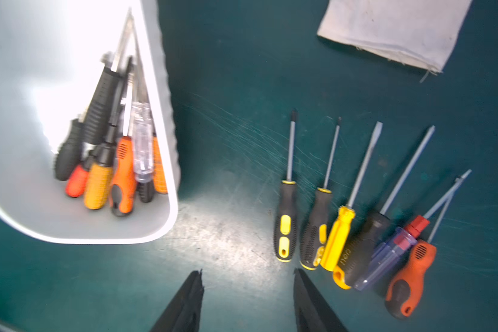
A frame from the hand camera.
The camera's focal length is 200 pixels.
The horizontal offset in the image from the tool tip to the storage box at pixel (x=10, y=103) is 10.4 inches to the left.
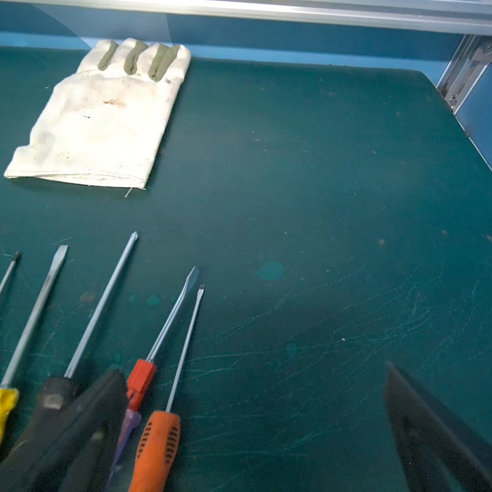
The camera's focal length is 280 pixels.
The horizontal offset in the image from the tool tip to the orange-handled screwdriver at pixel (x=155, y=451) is 2.0 inches to the left.
